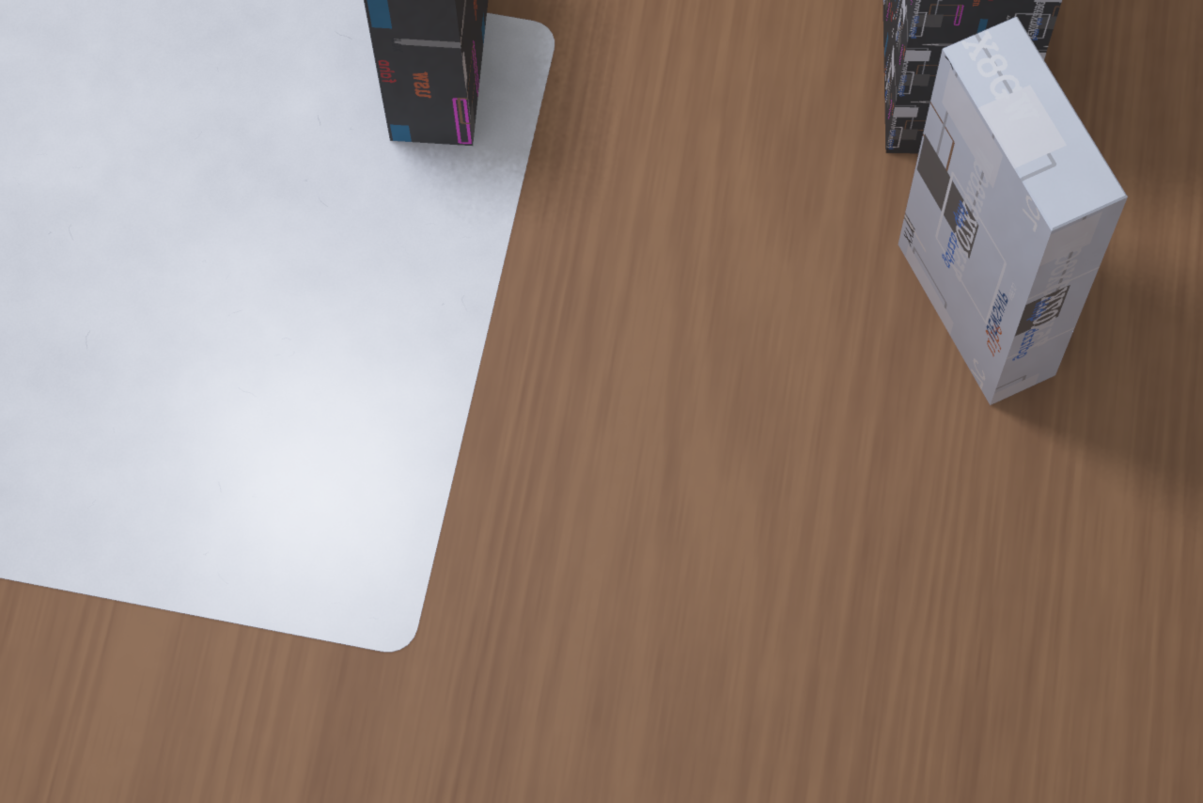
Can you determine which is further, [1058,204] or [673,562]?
[673,562]

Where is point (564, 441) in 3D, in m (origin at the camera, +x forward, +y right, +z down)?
(1.189, -0.017, 0.018)

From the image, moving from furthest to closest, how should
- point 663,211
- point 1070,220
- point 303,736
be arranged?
point 663,211
point 303,736
point 1070,220

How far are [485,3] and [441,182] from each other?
9.4cm

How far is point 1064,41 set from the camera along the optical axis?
1.26 metres

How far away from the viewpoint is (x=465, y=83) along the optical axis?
3.897ft

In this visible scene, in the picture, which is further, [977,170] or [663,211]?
[663,211]

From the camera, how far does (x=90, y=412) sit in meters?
1.20

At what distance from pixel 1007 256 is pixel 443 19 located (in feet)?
0.87

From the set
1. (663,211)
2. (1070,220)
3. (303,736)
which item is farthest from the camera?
(663,211)

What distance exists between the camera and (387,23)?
1140mm

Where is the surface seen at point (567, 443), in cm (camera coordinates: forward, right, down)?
(118.9, -1.6, 1.9)

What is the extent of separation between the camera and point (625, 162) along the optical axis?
4.074ft

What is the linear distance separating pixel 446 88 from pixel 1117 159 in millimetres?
323

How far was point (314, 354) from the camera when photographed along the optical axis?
1.21 metres

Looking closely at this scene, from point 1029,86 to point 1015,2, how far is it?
3.13 inches

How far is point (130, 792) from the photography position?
113.1 centimetres

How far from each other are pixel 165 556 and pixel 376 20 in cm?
25.9

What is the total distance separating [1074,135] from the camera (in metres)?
1.03

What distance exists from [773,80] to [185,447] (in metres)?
0.33

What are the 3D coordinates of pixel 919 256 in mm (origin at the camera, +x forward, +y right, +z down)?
(1199, 147, -67)

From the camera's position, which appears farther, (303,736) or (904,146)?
(904,146)

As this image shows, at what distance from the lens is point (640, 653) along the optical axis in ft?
3.78
